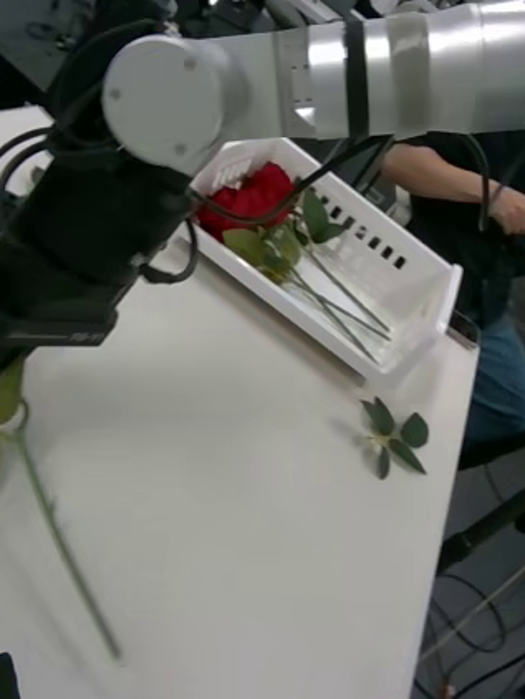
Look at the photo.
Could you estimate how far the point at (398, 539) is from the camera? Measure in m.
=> Approximately 0.659 m.
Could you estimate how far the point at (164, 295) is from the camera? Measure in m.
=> Depth: 0.744 m.
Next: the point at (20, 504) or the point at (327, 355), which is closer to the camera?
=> It's the point at (20, 504).
